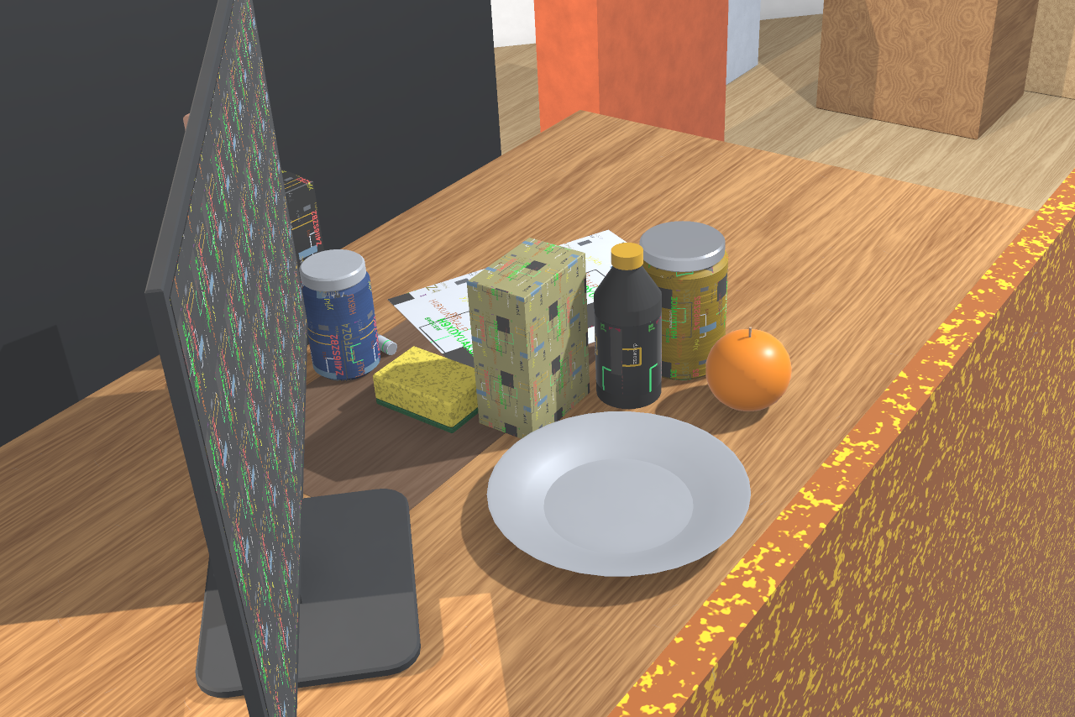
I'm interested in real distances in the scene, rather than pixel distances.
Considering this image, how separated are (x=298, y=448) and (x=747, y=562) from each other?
57.4 cm

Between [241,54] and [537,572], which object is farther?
[537,572]

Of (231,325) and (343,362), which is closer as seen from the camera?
(231,325)

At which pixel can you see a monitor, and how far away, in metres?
(257, 413), 0.803 metres

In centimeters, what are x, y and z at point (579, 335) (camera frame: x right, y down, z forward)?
(4.0, -2.2, 120.9)

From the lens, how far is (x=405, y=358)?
126.7 cm

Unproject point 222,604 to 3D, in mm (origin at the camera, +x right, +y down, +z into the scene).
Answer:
(-160, 126, 648)

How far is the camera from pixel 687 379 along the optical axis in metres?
1.267

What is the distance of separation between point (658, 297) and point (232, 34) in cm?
47.0

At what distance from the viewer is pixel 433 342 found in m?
1.356

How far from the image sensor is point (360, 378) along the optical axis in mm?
1304

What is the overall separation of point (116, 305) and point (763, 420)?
78.4 centimetres

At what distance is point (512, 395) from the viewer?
46.36 inches

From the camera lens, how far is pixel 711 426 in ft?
3.948

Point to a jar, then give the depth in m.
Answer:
(688, 292), 1.211 m

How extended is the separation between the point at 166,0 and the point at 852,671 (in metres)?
1.134

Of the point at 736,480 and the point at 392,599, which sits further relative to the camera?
the point at 736,480

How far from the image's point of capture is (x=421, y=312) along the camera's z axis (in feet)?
4.625

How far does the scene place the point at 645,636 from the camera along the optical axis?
97.7 cm
